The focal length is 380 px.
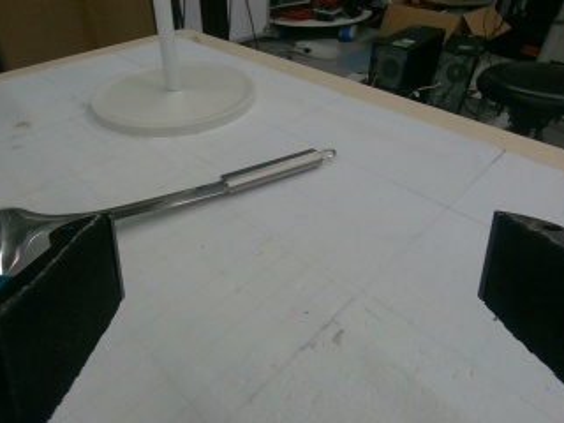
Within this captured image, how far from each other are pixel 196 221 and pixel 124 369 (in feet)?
0.422

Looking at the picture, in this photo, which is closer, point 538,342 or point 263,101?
point 538,342

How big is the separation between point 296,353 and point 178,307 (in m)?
0.080

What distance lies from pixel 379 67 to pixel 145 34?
4.408 ft

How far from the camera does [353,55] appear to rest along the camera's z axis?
266.7cm

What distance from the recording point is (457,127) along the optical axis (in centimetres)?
44.6

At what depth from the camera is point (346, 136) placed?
1.377 ft

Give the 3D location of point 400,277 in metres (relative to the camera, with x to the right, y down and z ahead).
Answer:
(0.081, 0.045, 0.268)

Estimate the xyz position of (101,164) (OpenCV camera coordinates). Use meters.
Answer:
(-0.180, -0.047, 0.370)

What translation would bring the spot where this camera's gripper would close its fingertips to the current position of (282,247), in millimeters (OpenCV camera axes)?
(-2, 21, 175)

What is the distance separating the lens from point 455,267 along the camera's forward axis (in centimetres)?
27.6

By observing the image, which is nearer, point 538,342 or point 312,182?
point 538,342

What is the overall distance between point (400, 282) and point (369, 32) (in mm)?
3239

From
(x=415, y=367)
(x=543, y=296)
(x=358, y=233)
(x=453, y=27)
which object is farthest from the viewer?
(x=453, y=27)

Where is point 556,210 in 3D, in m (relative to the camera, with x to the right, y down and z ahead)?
(0.225, -0.001, 0.328)

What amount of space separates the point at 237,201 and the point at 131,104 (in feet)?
0.739

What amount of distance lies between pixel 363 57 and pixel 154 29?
137.2 centimetres

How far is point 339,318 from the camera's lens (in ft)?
0.790

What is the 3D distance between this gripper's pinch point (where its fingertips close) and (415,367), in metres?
0.151

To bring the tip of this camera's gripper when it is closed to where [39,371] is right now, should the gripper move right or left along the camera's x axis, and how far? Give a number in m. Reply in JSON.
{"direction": "left", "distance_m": 0.042}

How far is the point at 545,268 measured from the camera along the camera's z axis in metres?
0.076

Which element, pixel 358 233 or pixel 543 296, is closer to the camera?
pixel 543 296

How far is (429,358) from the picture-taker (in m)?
0.222

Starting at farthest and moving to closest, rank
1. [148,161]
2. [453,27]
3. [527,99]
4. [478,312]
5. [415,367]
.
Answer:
[453,27], [527,99], [148,161], [478,312], [415,367]

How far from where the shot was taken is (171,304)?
24.5 centimetres

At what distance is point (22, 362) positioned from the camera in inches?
2.23

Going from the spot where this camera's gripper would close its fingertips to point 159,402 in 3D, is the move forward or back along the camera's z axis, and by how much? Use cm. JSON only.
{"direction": "forward", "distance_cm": 8.5}
